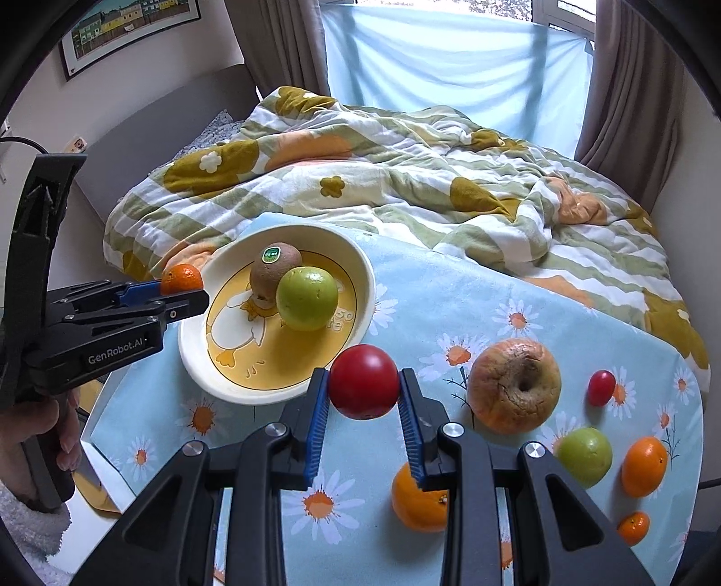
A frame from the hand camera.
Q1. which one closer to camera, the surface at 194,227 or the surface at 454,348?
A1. From the camera's viewpoint, the closer of the surface at 194,227 and the surface at 454,348 is the surface at 454,348.

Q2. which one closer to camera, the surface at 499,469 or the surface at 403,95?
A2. From the camera's viewpoint, the closer of the surface at 499,469 and the surface at 403,95 is the surface at 499,469.

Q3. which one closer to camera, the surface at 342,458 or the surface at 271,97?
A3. From the camera's viewpoint, the closer of the surface at 342,458 and the surface at 271,97 is the surface at 342,458.

